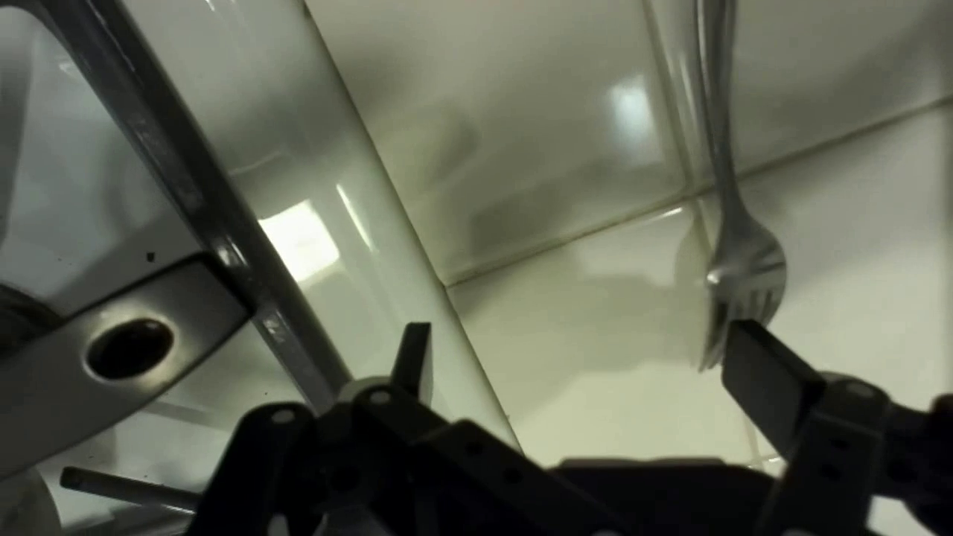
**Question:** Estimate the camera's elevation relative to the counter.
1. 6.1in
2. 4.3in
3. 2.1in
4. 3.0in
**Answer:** 1.

